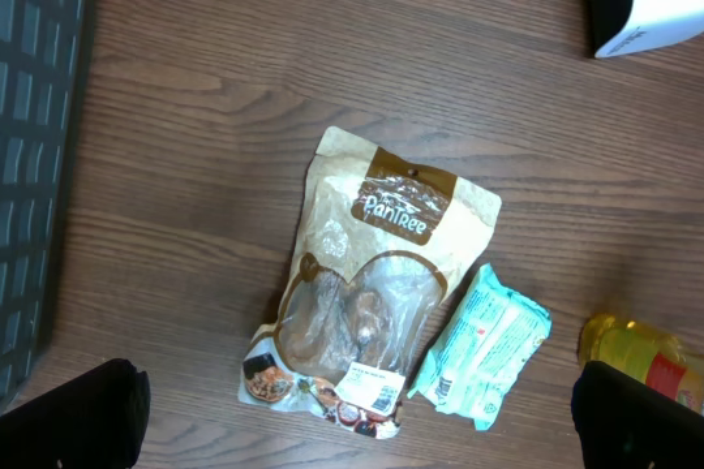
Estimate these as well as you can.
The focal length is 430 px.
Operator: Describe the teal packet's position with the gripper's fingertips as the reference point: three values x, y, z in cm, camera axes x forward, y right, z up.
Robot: (24.3, 11.8, -4.7)
